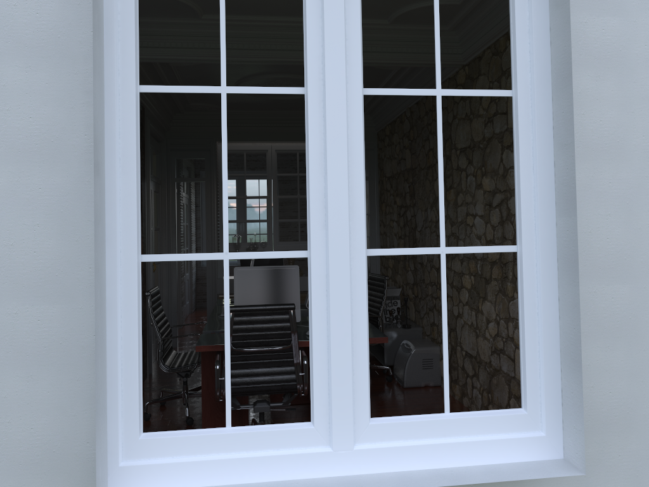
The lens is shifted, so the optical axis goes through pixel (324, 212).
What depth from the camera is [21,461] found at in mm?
1824

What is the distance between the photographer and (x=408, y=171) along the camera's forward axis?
6.21m

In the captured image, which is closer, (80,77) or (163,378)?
(80,77)

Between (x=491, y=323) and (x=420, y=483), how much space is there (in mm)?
2500

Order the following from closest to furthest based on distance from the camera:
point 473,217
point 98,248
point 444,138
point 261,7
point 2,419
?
1. point 98,248
2. point 2,419
3. point 261,7
4. point 473,217
5. point 444,138

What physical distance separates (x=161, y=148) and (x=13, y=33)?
5.37m

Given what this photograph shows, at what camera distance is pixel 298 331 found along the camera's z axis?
412 cm

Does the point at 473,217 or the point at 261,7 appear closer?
the point at 261,7

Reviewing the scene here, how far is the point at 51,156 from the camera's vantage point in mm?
1867

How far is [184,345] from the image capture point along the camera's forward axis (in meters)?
7.35

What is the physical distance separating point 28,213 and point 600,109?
6.82 ft

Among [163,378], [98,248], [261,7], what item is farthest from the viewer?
[163,378]

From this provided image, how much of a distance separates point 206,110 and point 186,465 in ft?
19.0

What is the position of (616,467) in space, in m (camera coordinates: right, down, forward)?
(1.09, 0.95, 2.09)

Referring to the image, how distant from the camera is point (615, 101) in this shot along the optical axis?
214 centimetres

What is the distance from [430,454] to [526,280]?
2.20 ft

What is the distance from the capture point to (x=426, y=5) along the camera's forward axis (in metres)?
3.78

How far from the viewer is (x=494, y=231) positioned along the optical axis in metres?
4.04

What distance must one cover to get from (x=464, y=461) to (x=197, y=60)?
11.3 ft

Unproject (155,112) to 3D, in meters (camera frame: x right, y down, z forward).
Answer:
(-1.86, -1.10, 6.19)

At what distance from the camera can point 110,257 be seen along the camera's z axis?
175cm

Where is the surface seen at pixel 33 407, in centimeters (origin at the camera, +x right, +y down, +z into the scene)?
(-95, 64, 183)

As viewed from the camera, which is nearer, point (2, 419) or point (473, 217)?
point (2, 419)
